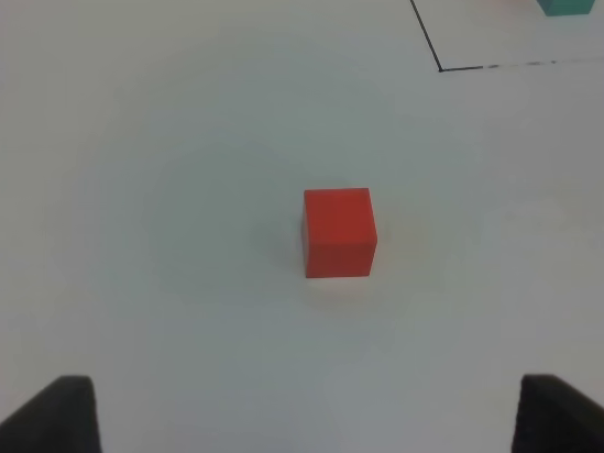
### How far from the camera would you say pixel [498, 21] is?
I'd estimate 57.2cm.

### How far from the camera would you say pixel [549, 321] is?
I'd estimate 40.3cm.

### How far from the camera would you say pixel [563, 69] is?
I'd estimate 53.6cm.

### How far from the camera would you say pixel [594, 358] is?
I'd estimate 38.9cm.

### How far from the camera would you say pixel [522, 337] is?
I'd estimate 39.6cm.

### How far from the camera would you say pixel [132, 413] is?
I'd estimate 36.2cm.

